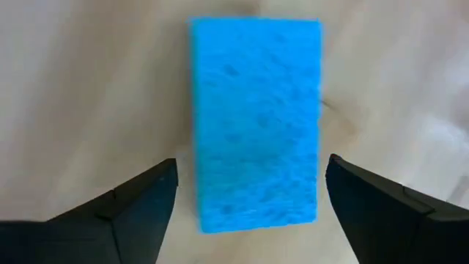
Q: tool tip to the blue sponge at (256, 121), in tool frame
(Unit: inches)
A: 0.0 to the left; 0.9 up; 0.0 forward
